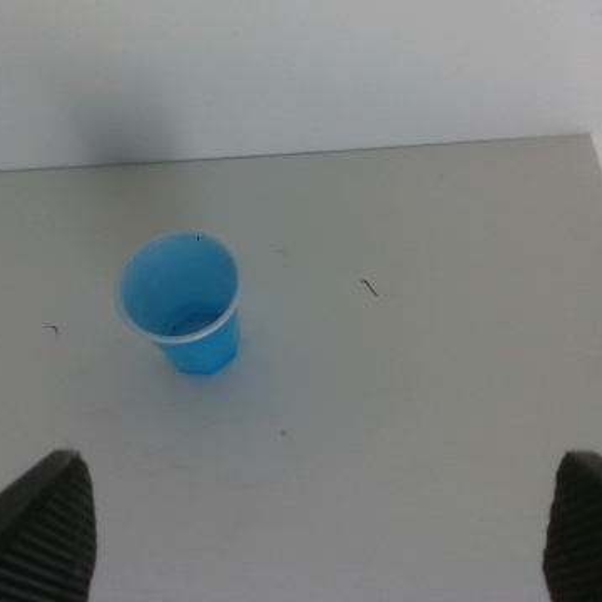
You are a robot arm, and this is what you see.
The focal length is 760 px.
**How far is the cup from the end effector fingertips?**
Distance from the claw tips to the cup is estimated at 35.3 centimetres.

